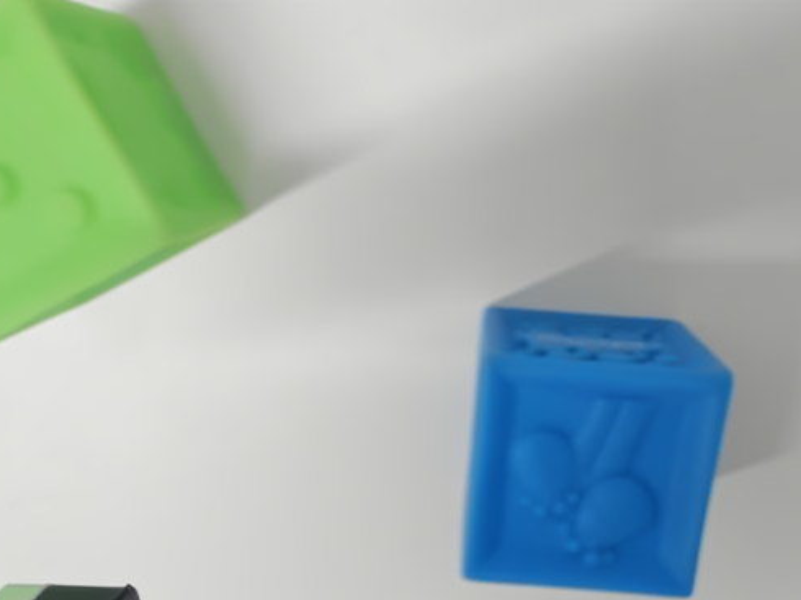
Which edge should a side-to-side scan start from, left or right, if the blue cube seen at (x=600, y=409) is meant to come ahead of the green cube seen at (x=89, y=179)?
A) right
B) left
-> A)
Would a block dropped immediately to the image-right of the green cube seen at (x=89, y=179) crowd the space between the green cube seen at (x=89, y=179) and the blue cube seen at (x=600, y=409)?
A) yes
B) no
-> A)
